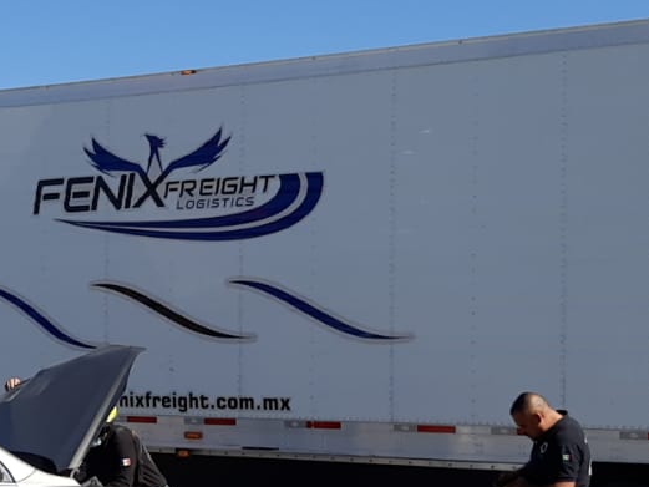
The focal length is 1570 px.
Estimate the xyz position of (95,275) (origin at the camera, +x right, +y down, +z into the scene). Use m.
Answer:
(-1.75, 0.24, 11.92)

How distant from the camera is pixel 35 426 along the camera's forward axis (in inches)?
374

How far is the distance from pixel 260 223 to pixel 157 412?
1.64 m

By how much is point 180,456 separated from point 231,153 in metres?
2.32

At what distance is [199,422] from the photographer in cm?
1156

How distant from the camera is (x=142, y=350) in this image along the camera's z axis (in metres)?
10.2

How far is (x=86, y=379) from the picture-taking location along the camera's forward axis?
373 inches

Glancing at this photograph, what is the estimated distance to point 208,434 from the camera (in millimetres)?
11515

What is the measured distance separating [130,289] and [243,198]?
3.75 ft

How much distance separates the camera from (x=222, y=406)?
11481 mm

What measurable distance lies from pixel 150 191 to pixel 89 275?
81 centimetres

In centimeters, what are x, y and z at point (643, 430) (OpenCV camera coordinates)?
(200, 119, 1025)

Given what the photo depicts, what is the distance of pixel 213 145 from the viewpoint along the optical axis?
11.6 m

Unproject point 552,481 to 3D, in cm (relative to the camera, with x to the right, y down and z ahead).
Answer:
(122, 129, 865)

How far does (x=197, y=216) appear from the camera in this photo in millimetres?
11674

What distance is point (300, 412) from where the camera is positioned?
11.2 meters
